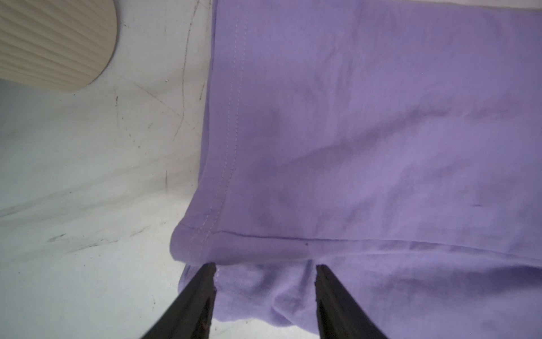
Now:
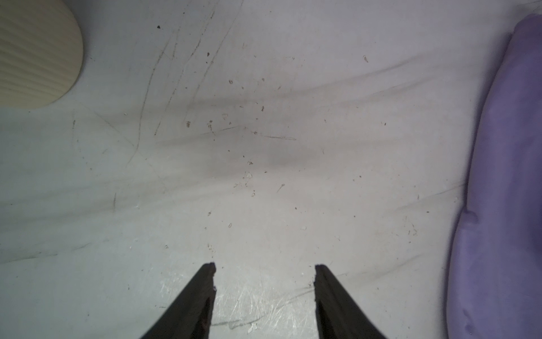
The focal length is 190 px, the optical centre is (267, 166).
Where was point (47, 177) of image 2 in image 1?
[98, 161]
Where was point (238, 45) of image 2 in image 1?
out of view
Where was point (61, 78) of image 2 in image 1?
[99, 48]
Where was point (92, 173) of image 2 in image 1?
[140, 151]
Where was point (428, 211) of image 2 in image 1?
out of view
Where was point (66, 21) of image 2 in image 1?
out of view
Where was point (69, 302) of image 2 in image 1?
[134, 290]
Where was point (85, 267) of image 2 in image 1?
[145, 252]
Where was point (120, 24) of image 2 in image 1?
out of view
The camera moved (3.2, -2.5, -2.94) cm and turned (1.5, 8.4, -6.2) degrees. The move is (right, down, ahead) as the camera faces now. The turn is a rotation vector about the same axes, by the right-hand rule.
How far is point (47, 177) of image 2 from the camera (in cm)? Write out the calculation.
Same point in image 1: (98, 161)
Lens distortion: small
Without the rotation = (98, 161) rotated by (-1.5, -8.4, 6.2) degrees = (42, 143)
Disparity in y = 143 − 177 = -34 px
Pixels from centre = 143 − 166 = -23 px
Depth = (focal length × move down − pixels from centre × move ahead) / disparity = (190 × (-2.5) − (-23) × (-2.94)) / (-34) = (-475 − 67.62) / (-34) = -542.62 / (-34) = 16.0 cm
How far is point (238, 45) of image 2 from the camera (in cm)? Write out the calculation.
Same point in image 1: out of view, so can't triangulate
Estimated depth ≈ 17.5 cm
